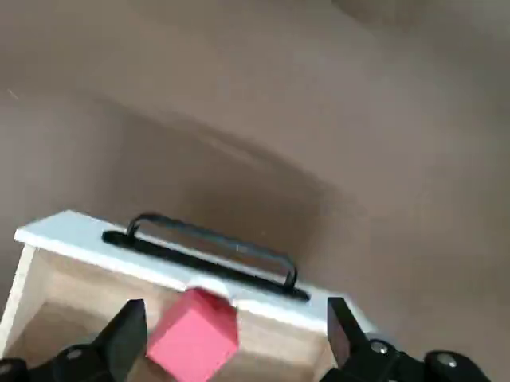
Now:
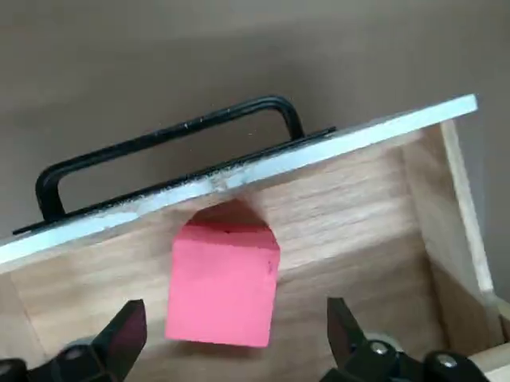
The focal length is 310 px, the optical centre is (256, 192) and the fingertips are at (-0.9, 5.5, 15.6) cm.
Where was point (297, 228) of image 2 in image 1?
[251, 326]
